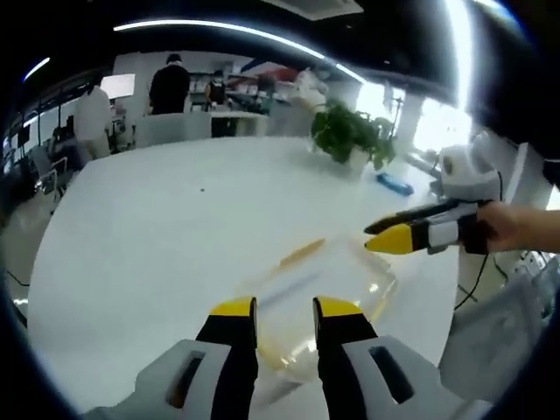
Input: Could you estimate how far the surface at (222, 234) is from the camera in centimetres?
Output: Approximately 31.8 centimeters.
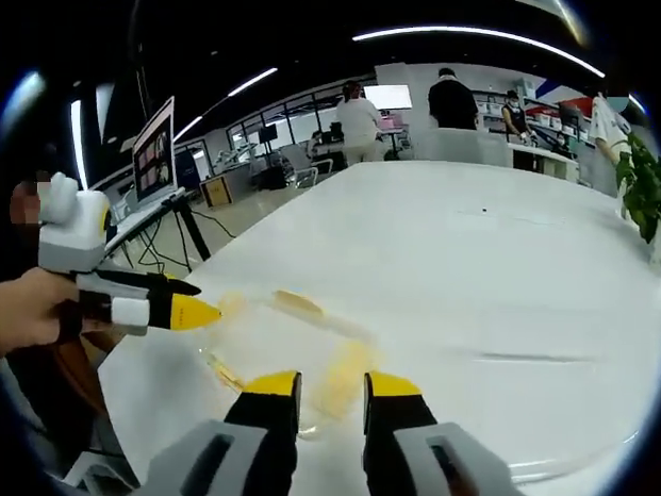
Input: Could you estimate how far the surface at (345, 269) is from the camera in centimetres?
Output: Approximately 28.6 centimeters.
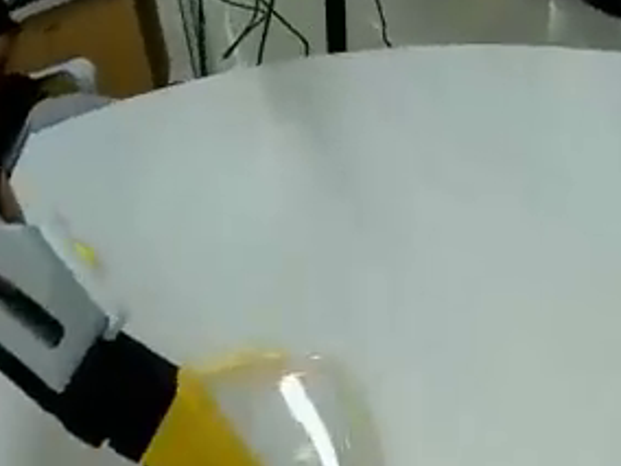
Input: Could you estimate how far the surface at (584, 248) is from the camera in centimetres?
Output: Approximately 28.1 centimeters.
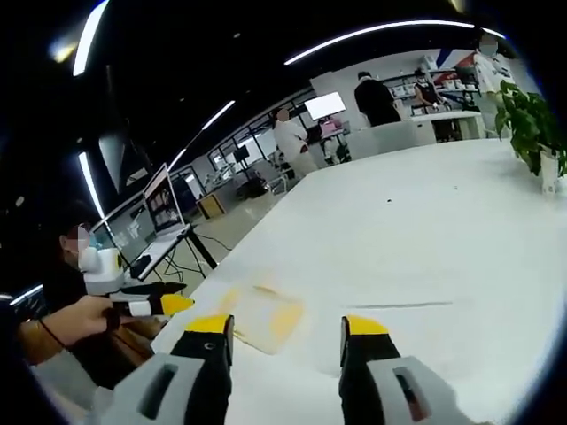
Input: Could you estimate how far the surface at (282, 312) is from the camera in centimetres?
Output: Approximately 29.7 centimeters.
